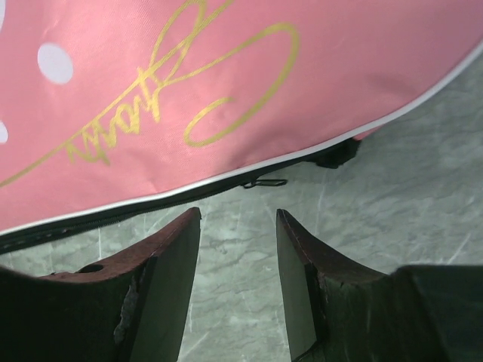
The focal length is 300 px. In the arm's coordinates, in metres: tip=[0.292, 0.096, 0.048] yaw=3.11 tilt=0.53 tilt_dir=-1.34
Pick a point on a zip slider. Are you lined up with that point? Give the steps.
Zip slider: at (267, 182)
Where the gripper would land: (248, 186)
Gap right in the image ≈ 0.011 m
Gap up in the image ≈ 0.003 m
Image right, in the arm's axes = (cos(yaw), sin(yaw)) = (cos(3.11), sin(3.11)) = (-1.000, 0.032)
Image up, in the arm's axes = (-sin(yaw), cos(yaw)) = (-0.032, -1.000)
Move = gap right · image right + gap up · image up = 0.011 · (-1.000, 0.032) + 0.003 · (-0.032, -1.000) = (-0.011, -0.003) m
Goal = tip + move = (0.292, 0.096) + (-0.011, -0.003) = (0.281, 0.093) m
Length of the move = √((-0.011)² + (-0.003)²) = 0.011 m
Lined up (within 0.02 m)? 0.011 < 0.02, so yes
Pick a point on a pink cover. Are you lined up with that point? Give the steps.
Pink cover: at (133, 99)
Where the gripper would land: (248, 186)
Gap right in the image ≈ -0.049 m
Gap up in the image ≈ 0.056 m
Image right, in the arm's axes = (cos(yaw), sin(yaw)) = (cos(3.11), sin(3.11)) = (-1.000, 0.032)
Image up, in the arm's axes = (-sin(yaw), cos(yaw)) = (-0.032, -1.000)
Move = gap right · image right + gap up · image up = -0.049 · (-1.000, 0.032) + 0.056 · (-0.032, -1.000) = (0.047, -0.058) m
Goal = tip + move = (0.292, 0.096) + (0.047, -0.058) = (0.339, 0.038) m
Length of the move = √(0.047² + (-0.058)²) = 0.075 m
Lined up (within 0.02 m)? 0.075 ≥ 0.02, so no
